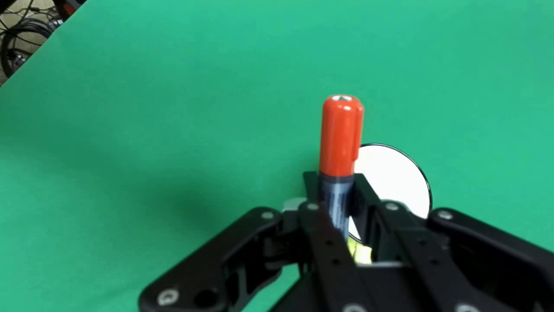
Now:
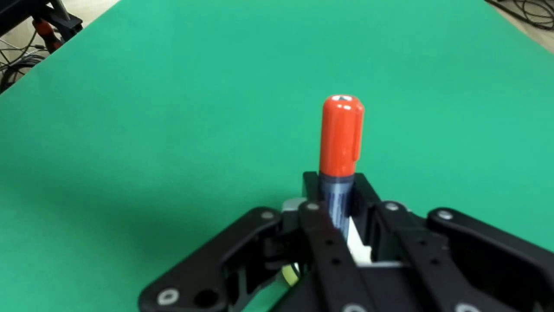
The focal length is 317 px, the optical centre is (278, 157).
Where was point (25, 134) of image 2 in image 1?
[56, 99]
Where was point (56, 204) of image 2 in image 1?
[97, 168]
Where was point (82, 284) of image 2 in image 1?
[132, 241]
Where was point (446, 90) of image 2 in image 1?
[471, 42]
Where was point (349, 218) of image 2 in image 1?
moved
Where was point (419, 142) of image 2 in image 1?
[444, 96]
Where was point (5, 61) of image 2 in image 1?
[3, 26]
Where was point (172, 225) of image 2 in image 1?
[209, 184]
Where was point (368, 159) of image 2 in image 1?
[394, 115]
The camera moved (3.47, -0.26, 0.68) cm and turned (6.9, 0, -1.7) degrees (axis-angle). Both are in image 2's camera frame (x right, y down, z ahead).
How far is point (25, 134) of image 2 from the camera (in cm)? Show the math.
In image 1: (56, 99)
Lens distortion: small
With the camera's turn undone = (56, 99) rotated by (-6.9, 0, 1.7) degrees = (61, 131)
Shift in x = 61 - 25 = 36 px
Pixels from centre = 61 - 278 = -217 px
Depth = (focal length * move right - pixels from centre * move ahead) / shift = (317 * 3.47 - (-217) * 0.68) / 36 = (1099.99 - (-147.56)) / 36 = 1247.55 / 36 = 34.7 cm
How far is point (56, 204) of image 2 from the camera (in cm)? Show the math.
In image 1: (97, 168)
Lens distortion: small
With the camera's turn undone = (97, 168) rotated by (-6.9, 0, 1.7) degrees = (94, 201)
Shift in x = 94 - 56 = 38 px
Pixels from centre = 94 - 278 = -184 px
Depth = (focal length * move right - pixels from centre * move ahead) / shift = (317 * 3.47 - (-184) * 0.68) / 38 = (1099.99 - (-125.12)) / 38 = 1225.11 / 38 = 32.2 cm
